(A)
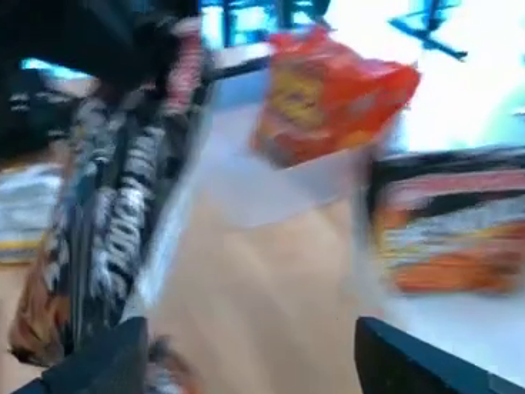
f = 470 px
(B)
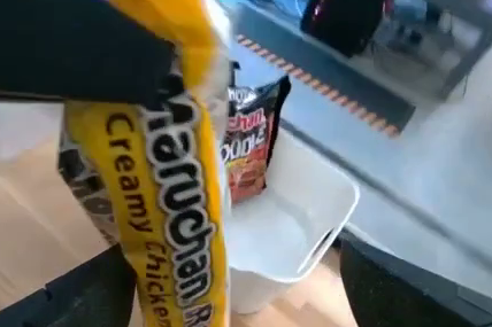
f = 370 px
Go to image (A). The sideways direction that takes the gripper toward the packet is right.
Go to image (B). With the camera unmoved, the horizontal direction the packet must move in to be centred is right.
